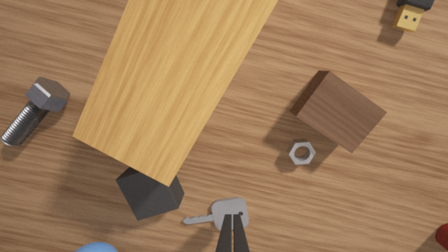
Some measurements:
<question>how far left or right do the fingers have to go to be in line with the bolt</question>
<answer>left: 4.9 inches</answer>
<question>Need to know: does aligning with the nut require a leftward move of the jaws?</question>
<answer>no</answer>
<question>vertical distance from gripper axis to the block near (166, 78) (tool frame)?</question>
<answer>up: 3.9 inches</answer>
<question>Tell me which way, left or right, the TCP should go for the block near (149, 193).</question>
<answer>left</answer>
